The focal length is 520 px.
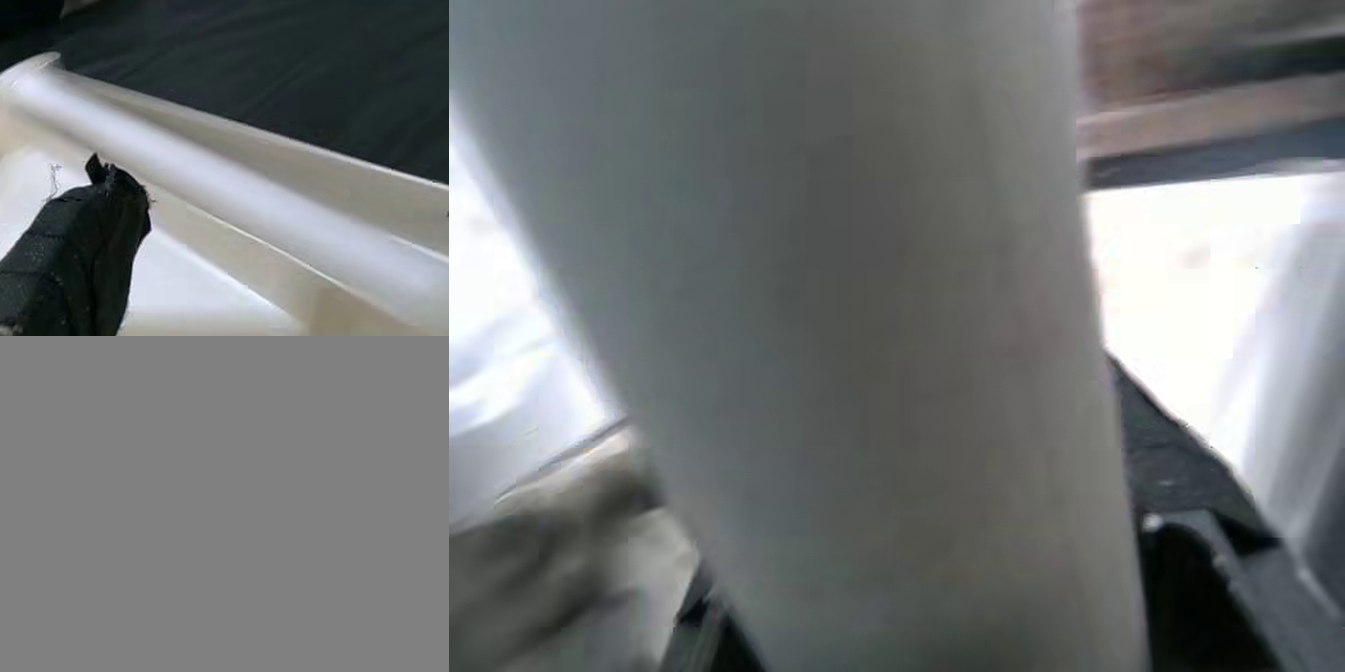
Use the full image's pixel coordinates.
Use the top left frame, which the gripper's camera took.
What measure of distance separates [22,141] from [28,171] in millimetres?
36

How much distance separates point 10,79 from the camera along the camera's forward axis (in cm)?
37.9

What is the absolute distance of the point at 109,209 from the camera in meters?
0.088

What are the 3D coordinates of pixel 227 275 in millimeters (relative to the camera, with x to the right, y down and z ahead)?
(1, 37, 184)

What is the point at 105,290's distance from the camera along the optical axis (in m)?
0.084

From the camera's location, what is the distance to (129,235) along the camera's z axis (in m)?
0.096

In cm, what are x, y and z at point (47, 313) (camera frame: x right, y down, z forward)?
(-2.1, 1.8, 6.7)

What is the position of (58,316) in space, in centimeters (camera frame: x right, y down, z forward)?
(-2.1, 1.9, 6.9)

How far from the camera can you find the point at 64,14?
79.1cm

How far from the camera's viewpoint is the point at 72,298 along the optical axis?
73mm

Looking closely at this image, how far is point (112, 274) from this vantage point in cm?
8.7

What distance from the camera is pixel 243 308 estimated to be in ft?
0.559

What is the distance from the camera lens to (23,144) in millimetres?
333
